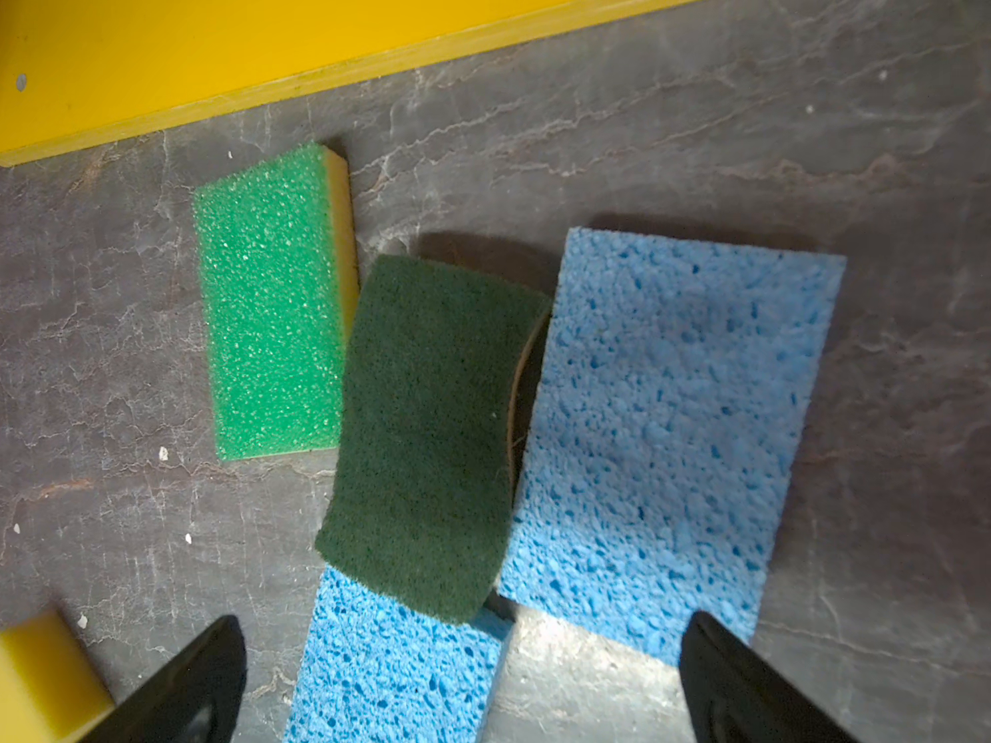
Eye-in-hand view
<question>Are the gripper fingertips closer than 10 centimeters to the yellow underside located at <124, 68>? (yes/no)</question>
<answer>No.</answer>
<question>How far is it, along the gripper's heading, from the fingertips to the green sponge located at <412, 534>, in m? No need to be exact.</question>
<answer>~0.06 meters.</answer>
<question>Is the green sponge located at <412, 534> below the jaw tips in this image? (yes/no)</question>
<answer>No.</answer>
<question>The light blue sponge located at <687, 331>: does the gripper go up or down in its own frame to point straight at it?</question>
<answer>Up.</answer>
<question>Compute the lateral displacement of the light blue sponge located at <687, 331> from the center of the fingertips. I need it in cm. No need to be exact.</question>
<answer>Right: 7 centimeters.</answer>
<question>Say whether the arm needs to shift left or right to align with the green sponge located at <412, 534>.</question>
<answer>Left.</answer>
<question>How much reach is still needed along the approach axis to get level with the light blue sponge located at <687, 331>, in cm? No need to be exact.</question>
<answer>~6 centimeters.</answer>
